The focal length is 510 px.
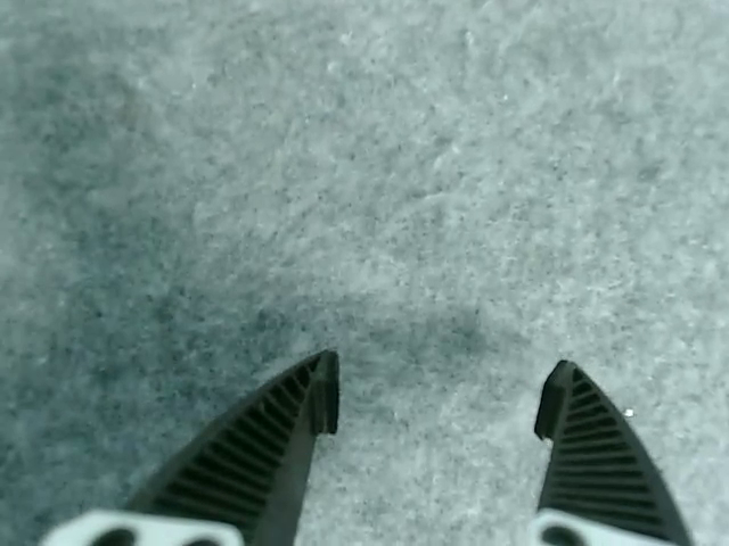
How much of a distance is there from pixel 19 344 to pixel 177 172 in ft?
0.194

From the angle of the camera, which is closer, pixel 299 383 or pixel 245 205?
pixel 299 383

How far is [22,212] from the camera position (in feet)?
0.444

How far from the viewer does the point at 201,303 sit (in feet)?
0.444

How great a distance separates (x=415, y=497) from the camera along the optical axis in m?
0.132

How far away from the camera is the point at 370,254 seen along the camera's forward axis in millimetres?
140

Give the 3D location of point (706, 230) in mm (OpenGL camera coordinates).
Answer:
(95, 13, -150)

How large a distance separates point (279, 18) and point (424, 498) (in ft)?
0.455

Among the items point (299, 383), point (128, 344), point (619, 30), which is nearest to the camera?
point (299, 383)

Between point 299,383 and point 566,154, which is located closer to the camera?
point 299,383

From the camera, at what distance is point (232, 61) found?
14.6 cm

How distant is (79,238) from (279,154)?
0.057m

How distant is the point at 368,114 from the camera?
0.147 metres

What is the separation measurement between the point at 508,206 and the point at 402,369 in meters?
0.055

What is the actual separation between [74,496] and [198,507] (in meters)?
0.069

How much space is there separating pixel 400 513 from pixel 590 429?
0.191 ft

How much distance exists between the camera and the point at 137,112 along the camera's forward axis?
141 mm

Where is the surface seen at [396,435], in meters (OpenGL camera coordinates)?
(0.005, -0.042, -0.134)

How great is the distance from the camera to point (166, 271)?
136mm

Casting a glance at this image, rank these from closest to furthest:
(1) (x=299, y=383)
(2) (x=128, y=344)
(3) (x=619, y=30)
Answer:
1. (1) (x=299, y=383)
2. (2) (x=128, y=344)
3. (3) (x=619, y=30)

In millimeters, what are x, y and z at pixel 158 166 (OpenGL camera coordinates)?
(-60, 29, -140)

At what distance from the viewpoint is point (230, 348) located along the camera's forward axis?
13.4 cm
